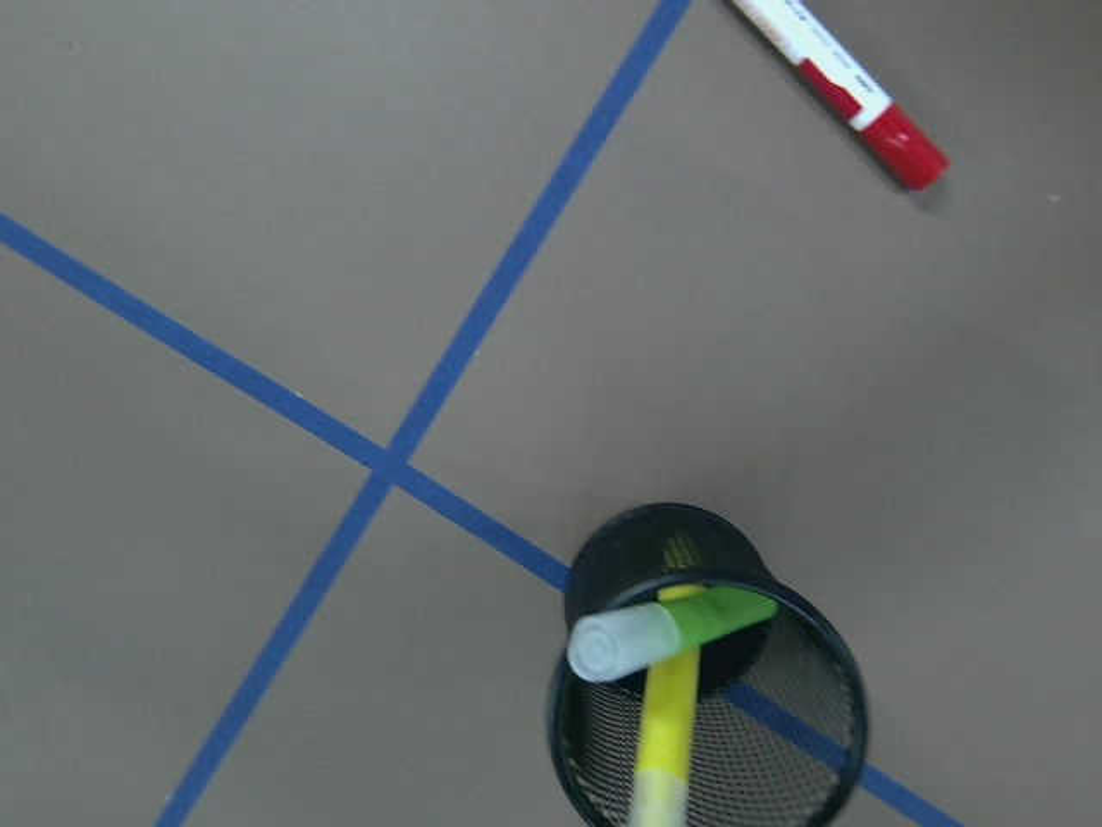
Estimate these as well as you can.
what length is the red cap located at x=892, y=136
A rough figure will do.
3 cm
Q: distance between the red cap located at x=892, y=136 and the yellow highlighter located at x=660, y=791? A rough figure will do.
23 cm
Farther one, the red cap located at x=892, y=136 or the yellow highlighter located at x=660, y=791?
the red cap
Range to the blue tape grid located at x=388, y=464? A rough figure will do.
31 cm
